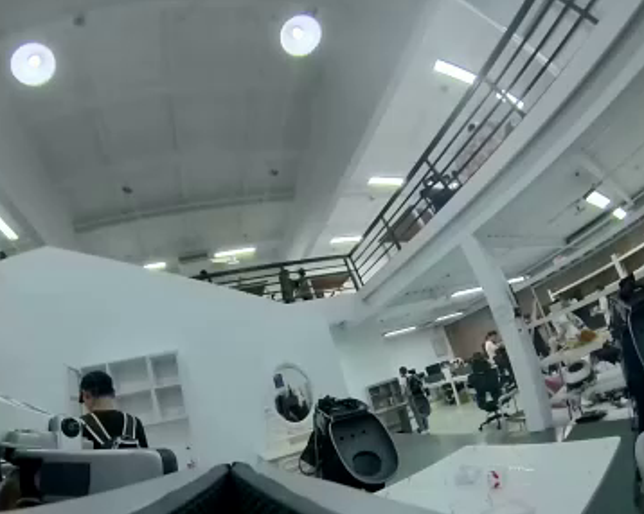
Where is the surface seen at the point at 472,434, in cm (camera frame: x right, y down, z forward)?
(231.7, 229.4, 335.2)

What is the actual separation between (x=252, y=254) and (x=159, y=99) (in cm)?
453.9

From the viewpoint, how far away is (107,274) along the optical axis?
232.9 centimetres

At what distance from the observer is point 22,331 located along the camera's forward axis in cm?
160.3

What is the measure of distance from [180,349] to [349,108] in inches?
184.33

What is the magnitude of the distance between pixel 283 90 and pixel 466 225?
3.684 m

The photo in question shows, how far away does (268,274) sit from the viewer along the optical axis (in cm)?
513.7

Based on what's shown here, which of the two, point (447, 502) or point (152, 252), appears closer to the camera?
point (447, 502)

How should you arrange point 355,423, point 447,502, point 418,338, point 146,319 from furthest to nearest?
1. point 418,338
2. point 146,319
3. point 355,423
4. point 447,502

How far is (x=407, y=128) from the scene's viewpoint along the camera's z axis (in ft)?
18.259

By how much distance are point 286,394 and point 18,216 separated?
4.871 metres

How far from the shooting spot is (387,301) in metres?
4.795

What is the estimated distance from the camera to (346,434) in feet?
3.923

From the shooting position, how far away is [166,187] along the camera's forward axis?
5.158m

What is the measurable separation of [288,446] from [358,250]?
4.225 meters

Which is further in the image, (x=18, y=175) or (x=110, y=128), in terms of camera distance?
(x=110, y=128)

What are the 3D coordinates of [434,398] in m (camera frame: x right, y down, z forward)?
(3.021, 3.316, 6.382)

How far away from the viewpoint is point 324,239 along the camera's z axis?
795.9 cm

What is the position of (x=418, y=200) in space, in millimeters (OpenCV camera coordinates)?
(1408, -842, 4223)

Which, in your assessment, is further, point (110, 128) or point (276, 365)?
point (110, 128)

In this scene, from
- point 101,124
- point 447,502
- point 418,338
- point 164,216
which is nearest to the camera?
point 447,502

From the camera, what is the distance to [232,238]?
6990 millimetres

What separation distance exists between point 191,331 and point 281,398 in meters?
1.132
